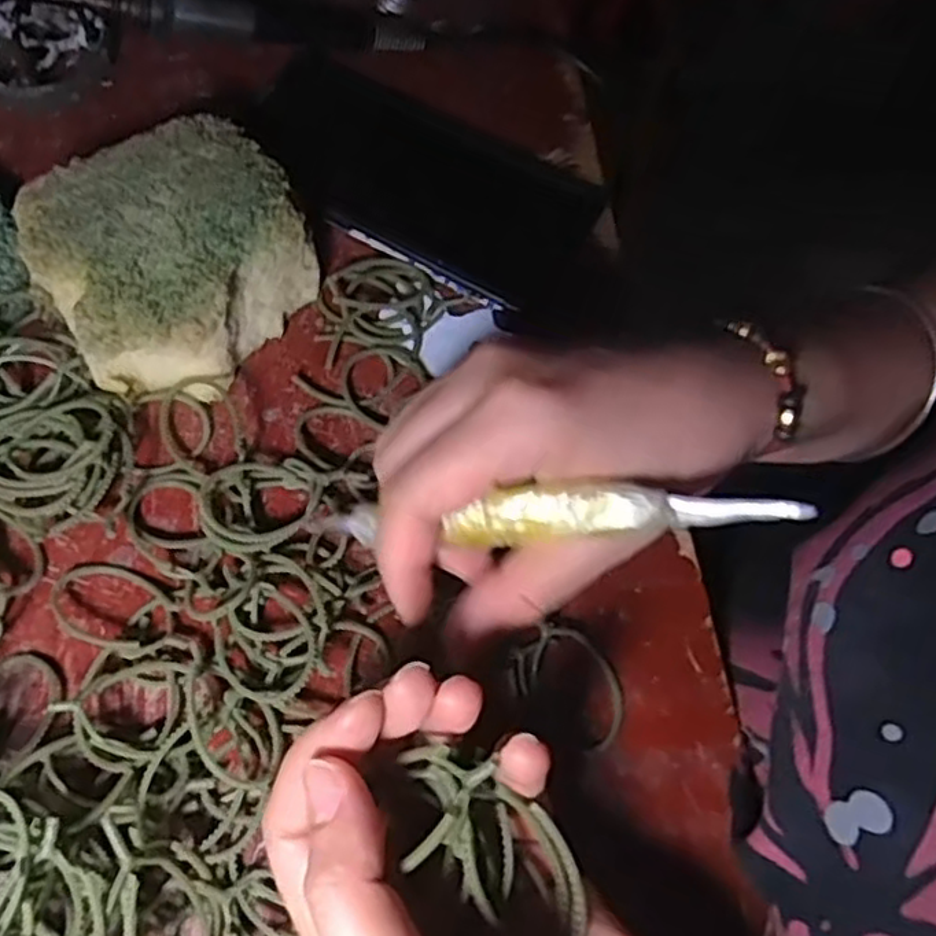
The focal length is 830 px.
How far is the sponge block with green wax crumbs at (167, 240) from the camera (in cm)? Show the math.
Edge pixels: (103, 147), (217, 400)
Actual size across the line of sight ≈ 11.1 cm
Size in the image = √((217 - 103)² + (400 - 147)²) = 277 px
Distance from the camera = focal length × actual size / size in the image = 830 × 11.1 / 277 = 33.3 cm
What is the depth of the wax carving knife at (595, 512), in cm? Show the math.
Edge pixels: (352, 538), (805, 502)
Actual size across the line of sight ≈ 13.6 cm
Size in the image = √((805 - 352)² + (538 - 502)²) = 454 px
Distance from the camera = focal length × actual size / size in the image = 830 × 13.6 / 454 = 24.9 cm
